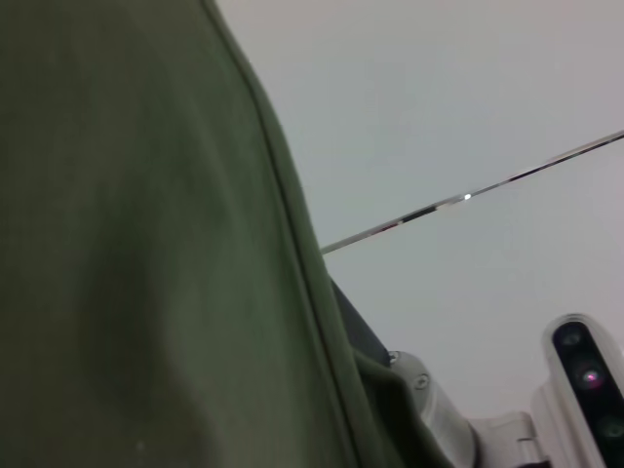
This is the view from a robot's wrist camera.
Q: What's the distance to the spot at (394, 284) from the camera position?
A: 0.646 meters
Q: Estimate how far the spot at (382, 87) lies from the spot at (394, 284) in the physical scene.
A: 0.218 meters
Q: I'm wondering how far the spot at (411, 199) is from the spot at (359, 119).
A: 0.108 meters
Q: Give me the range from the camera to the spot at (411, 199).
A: 0.646 meters
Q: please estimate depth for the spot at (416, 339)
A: 0.638 meters
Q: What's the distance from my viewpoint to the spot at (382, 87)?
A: 0.660 meters
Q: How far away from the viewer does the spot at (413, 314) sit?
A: 0.640 meters
